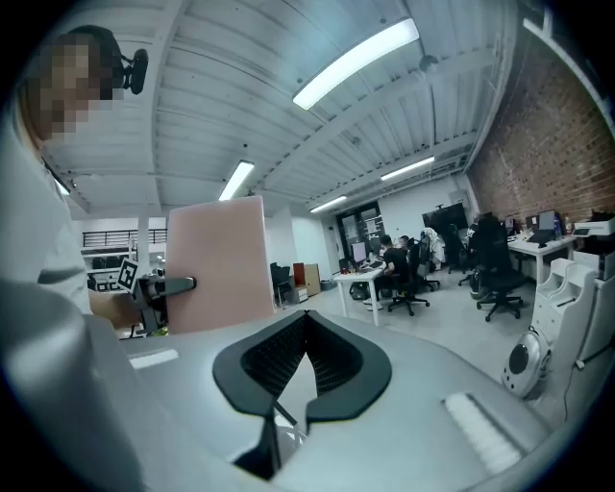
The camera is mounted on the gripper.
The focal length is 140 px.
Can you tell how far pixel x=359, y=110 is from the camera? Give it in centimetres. It's 136.6 centimetres away.
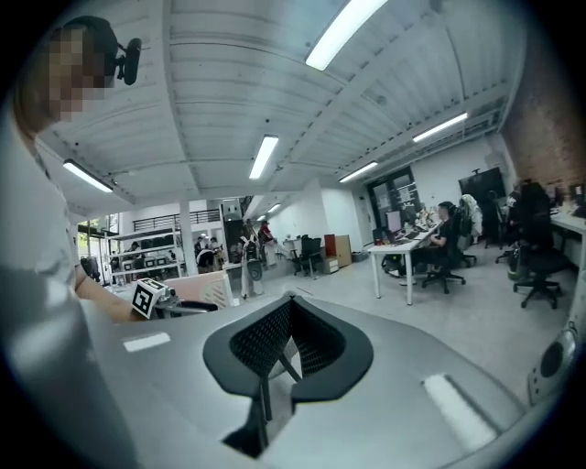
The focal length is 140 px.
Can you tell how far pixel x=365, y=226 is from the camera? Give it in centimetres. It's 458.0 centimetres away.
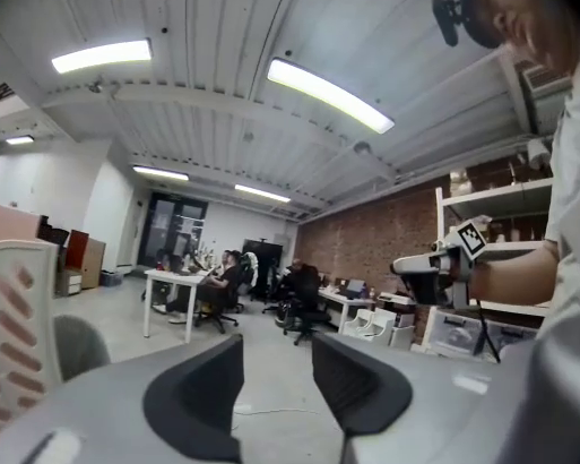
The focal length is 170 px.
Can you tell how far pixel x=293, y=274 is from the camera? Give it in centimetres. It's 293.5 centimetres away.
